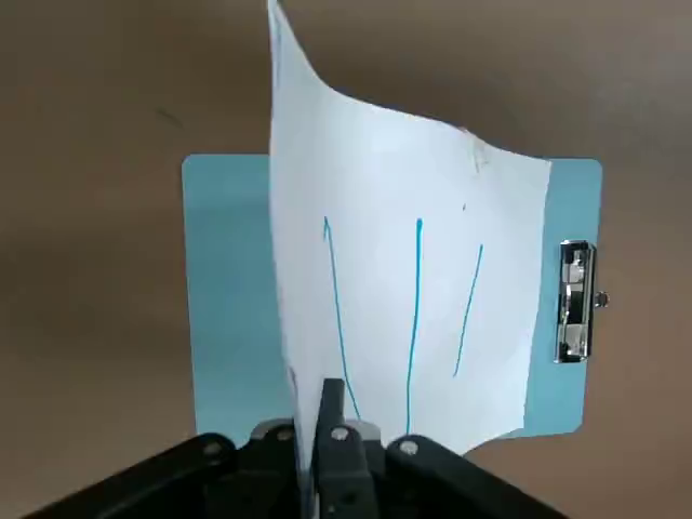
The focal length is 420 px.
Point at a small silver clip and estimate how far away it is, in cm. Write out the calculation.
Position in the image: (580, 300)
Opposite edges: (580, 360), (585, 241)
Size in pixels = √((585 - 580)² + (360 - 241)²) = 119 px
Real size ≈ 9.5 cm
Depth = focal length × real size / size in pixels = 420 × 9.5 / 119 = 33.5 cm
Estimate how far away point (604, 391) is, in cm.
34.5
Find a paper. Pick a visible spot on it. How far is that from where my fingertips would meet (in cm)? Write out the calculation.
Where the fingertips would meet: at (325, 401), depth ≈ 15.6 cm
Paper: at (407, 222), depth ≈ 24.1 cm
Ahead = object depth - fingertip depth = 24.1 - 15.6 = 8.5 cm
Right of the fingertips ≈ 4.2 cm
Down from the fingertips ≈ -7.5 cm
Total distance = √(ahead² + right² + down²) = √(8.5² + 4.2² + (-7.5)²) = 12.1 cm
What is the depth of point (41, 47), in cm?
26.0
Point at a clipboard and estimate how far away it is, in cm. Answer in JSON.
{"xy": [239, 373], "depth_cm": 30.4}
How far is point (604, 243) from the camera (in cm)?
32.6
